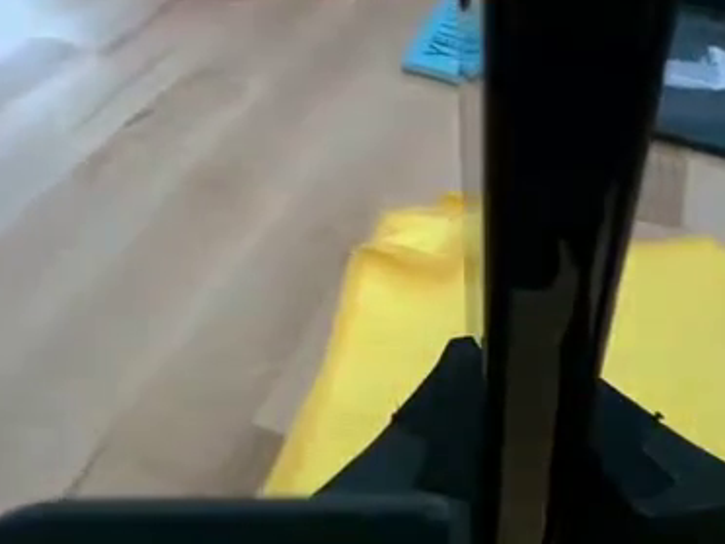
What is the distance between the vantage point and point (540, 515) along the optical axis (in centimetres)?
7.1

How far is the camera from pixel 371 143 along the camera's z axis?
0.32 metres

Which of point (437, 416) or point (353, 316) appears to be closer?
point (437, 416)

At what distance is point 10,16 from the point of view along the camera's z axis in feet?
1.28

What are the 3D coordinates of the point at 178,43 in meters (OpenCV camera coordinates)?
(-0.104, -0.131, 0.378)

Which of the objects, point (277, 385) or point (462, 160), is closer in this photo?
point (277, 385)

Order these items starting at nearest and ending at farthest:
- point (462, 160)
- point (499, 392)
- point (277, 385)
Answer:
1. point (499, 392)
2. point (277, 385)
3. point (462, 160)

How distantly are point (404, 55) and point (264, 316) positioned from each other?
0.20 meters

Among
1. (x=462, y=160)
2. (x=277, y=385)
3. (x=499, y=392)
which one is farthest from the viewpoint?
(x=462, y=160)

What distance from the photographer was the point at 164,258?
0.26 meters

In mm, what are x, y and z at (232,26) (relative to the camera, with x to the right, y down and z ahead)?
(-77, -148, 393)

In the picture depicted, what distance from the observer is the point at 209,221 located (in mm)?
278

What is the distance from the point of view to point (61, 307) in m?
0.25

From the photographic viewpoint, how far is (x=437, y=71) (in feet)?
1.17

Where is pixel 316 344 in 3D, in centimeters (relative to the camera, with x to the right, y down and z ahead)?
(-1.6, 2.6, 23.2)

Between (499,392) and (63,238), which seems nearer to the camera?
(499,392)

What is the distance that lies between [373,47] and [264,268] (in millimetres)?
188

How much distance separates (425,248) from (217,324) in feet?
0.28

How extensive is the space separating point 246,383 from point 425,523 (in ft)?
0.63

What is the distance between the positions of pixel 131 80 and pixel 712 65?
0.33 meters

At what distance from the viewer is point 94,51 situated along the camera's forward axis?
36.8 centimetres

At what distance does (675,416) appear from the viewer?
0.20 meters

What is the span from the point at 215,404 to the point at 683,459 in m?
0.18
